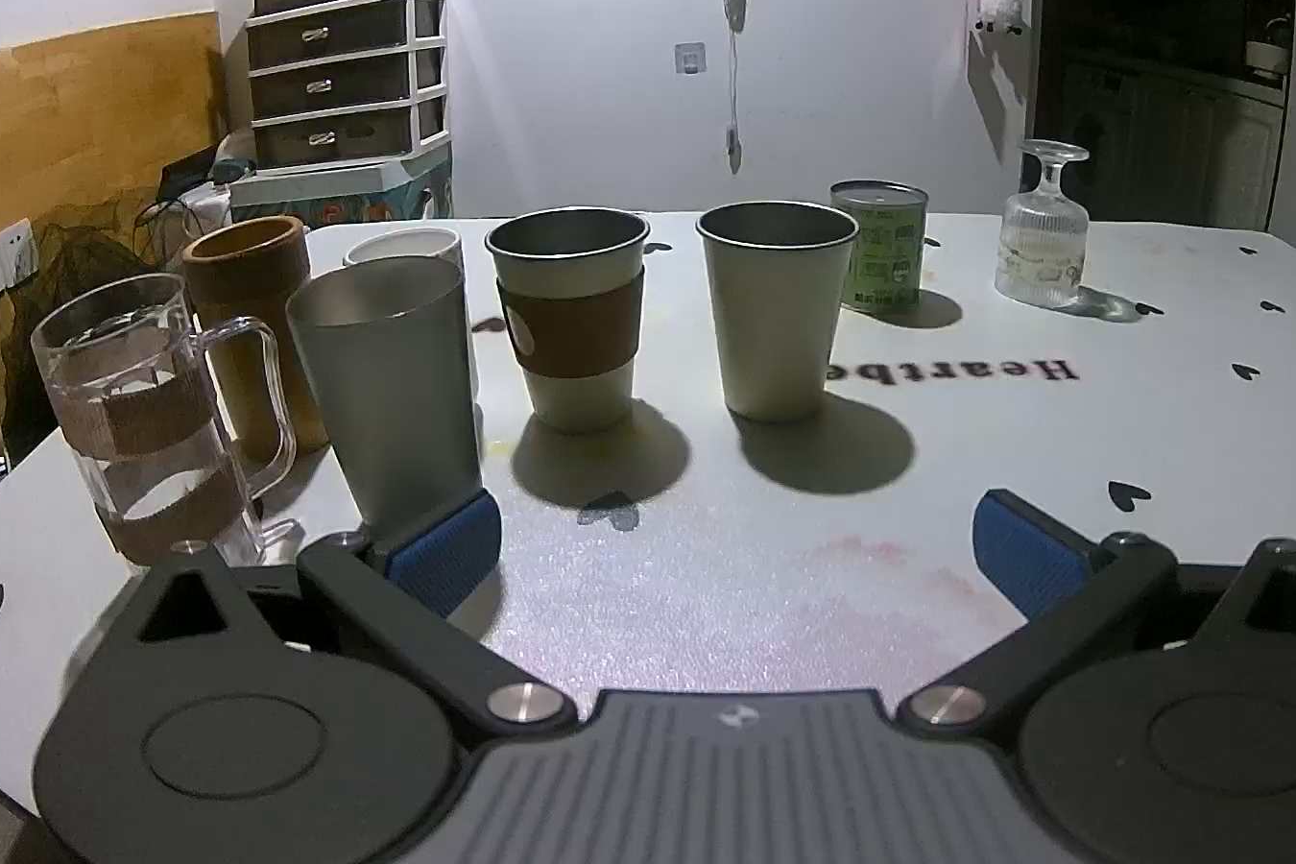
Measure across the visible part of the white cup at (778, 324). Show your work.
Physical size ≈ 12.0 cm
Opposite edges: (778, 202), (778, 421)
Apparent size = 421 - 202 = 219 px
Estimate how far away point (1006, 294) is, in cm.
53.8
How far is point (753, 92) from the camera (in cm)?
124.2
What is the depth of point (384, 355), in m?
0.235
